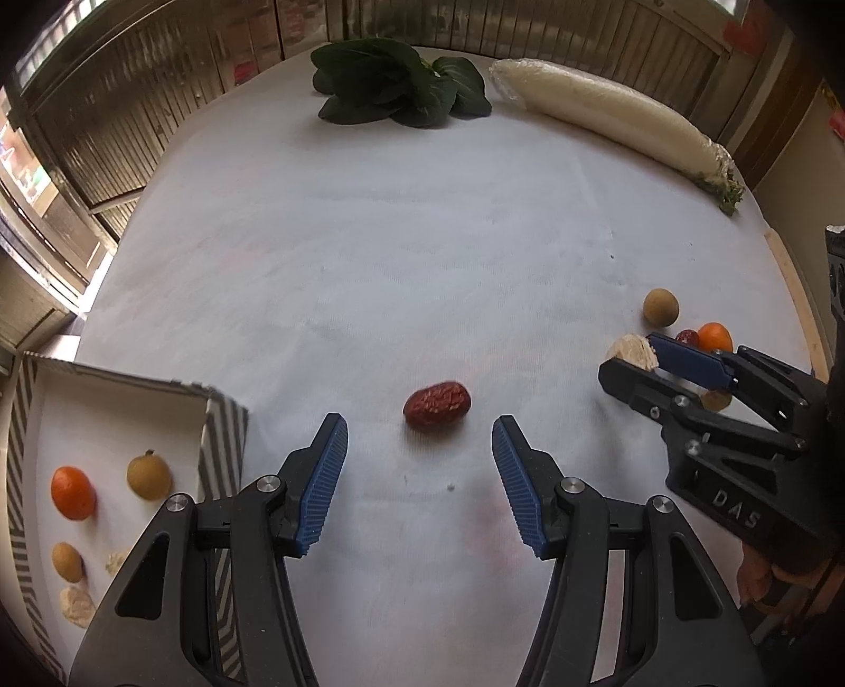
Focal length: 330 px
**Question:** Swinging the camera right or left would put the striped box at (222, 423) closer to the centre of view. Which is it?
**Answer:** left

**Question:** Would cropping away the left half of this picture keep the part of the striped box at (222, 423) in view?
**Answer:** no

